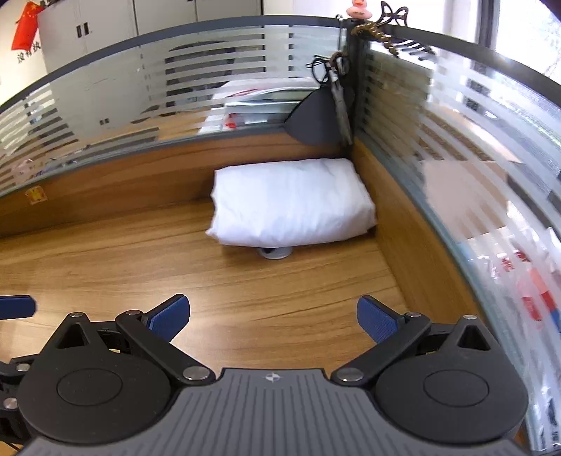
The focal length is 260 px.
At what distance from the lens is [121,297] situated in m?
0.387

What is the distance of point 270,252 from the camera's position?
0.439 meters

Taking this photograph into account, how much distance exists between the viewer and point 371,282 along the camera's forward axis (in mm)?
392

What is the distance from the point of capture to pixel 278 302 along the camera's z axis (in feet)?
1.224

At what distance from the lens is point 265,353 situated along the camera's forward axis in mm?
321

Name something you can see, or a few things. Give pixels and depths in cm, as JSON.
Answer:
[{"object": "small grey round fitting", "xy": [275, 253], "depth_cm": 43.9}, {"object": "folded white garment", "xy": [293, 202], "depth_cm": 43.1}]

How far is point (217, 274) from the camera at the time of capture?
414 millimetres

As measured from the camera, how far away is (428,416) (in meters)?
0.039

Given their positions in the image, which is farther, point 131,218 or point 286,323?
point 131,218

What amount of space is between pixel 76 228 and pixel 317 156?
0.568 metres

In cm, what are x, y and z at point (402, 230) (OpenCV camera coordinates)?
(19.3, -0.8, 35.5)

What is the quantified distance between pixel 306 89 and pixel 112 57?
13.31 inches

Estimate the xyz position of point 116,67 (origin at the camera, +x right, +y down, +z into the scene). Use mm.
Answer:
(-248, -272, 309)

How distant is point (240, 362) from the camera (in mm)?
315

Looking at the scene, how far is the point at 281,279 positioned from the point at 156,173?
1.007ft

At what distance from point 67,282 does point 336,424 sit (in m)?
0.550

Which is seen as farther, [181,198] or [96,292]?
[181,198]

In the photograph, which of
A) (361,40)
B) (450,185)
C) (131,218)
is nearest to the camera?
(450,185)
